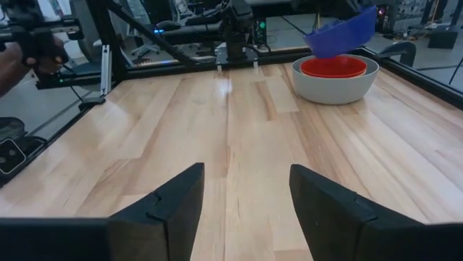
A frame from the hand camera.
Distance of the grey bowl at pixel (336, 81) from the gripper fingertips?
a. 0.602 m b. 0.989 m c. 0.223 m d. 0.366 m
d. 0.366 m
